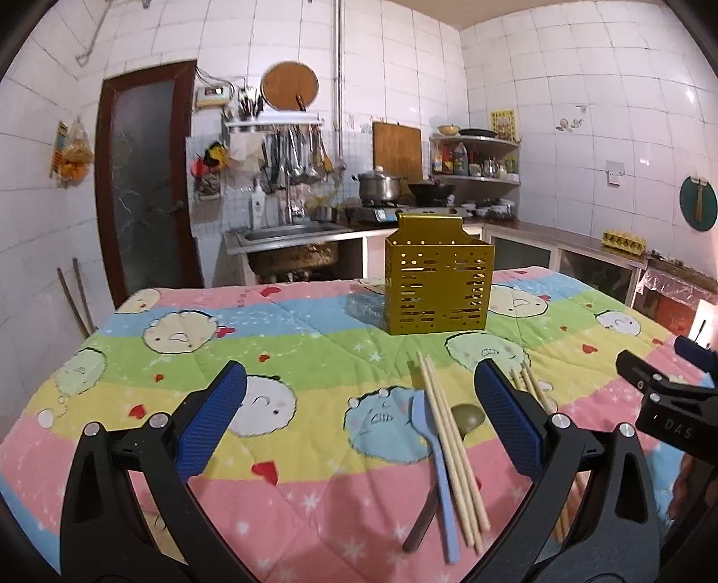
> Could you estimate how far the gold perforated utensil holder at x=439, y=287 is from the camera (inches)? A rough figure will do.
15 inches
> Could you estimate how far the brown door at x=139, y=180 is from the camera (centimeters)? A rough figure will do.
114 centimeters
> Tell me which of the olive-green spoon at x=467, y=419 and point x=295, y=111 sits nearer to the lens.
the olive-green spoon at x=467, y=419
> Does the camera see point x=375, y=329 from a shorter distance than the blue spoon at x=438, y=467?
no
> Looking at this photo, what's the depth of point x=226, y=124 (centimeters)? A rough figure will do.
121 centimeters
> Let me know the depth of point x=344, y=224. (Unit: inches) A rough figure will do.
59 inches
